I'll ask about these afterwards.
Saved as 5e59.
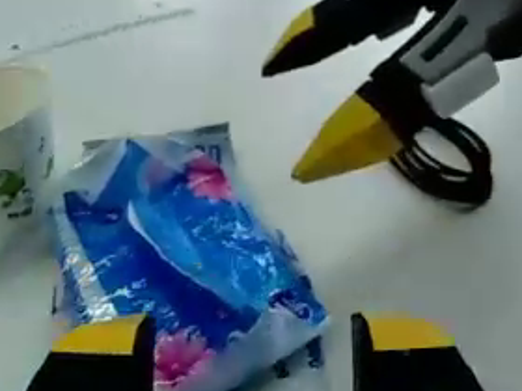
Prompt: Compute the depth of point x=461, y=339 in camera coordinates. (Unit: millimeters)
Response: About 206 mm from the camera.

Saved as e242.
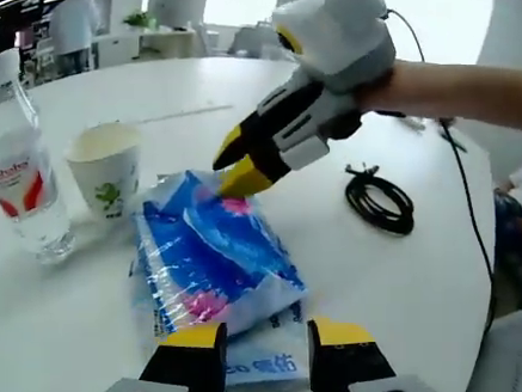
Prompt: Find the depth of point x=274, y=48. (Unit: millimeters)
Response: 1895 mm, roughly.

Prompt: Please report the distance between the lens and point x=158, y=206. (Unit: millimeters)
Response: I'd say 205 mm.

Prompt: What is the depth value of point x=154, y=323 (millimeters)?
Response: The depth is 148 mm.

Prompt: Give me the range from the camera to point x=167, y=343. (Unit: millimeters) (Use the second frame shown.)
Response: 80 mm from the camera.

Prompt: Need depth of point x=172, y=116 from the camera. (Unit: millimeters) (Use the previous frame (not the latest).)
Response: 307 mm from the camera.

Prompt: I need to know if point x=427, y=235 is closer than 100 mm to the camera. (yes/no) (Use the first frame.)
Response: no

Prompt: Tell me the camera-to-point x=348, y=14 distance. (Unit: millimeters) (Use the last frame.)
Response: The camera is 120 mm from point x=348, y=14.

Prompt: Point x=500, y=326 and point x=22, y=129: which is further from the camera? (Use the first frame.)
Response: Point x=500, y=326, by depth.

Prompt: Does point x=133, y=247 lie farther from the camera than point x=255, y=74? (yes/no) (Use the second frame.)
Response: no

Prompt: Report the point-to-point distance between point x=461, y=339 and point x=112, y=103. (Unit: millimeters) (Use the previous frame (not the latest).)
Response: About 313 mm, straight-line.

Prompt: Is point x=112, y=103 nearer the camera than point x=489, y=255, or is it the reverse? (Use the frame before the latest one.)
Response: Pretty sure it's point x=489, y=255.

